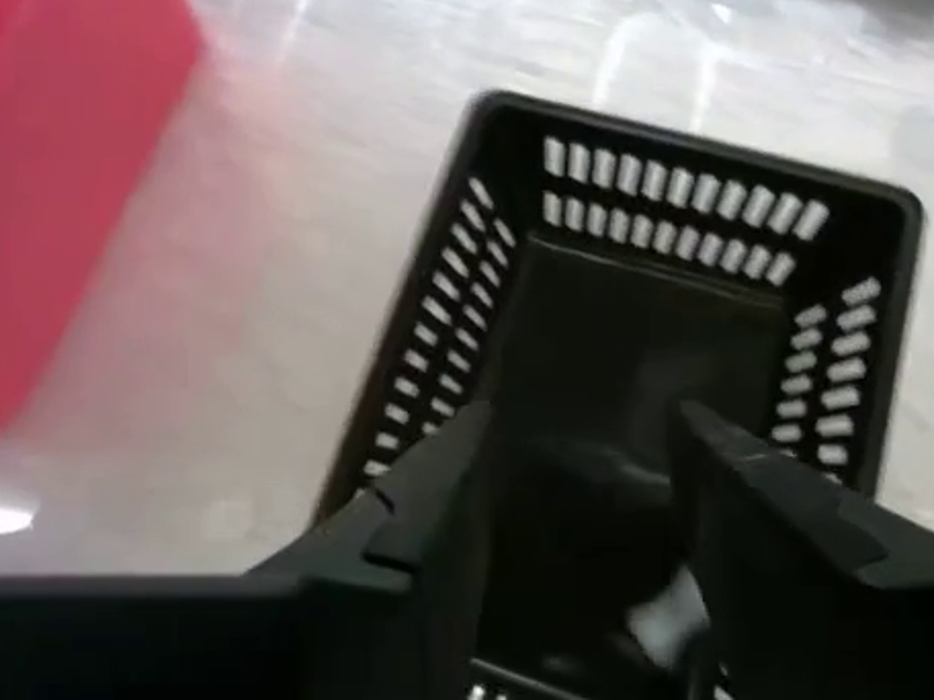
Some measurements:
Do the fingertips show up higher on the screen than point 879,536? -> Yes
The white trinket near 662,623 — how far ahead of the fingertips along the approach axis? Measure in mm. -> About 44 mm
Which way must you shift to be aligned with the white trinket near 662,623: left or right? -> Right
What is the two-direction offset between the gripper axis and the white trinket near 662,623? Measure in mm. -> Right by 24 mm and down by 82 mm
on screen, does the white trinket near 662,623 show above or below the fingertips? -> Below
